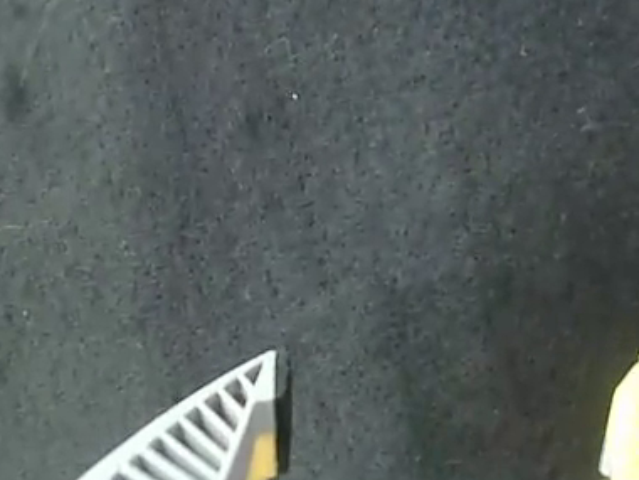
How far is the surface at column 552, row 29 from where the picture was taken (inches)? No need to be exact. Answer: roughly 6 in
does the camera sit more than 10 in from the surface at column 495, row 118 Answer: nope
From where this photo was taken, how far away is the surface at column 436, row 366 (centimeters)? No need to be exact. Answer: roughly 14 cm
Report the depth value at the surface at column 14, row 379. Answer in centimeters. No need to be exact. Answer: roughly 17 cm
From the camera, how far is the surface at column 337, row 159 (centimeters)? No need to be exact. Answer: roughly 15 cm
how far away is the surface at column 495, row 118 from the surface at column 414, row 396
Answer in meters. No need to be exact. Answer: roughly 0.05 m
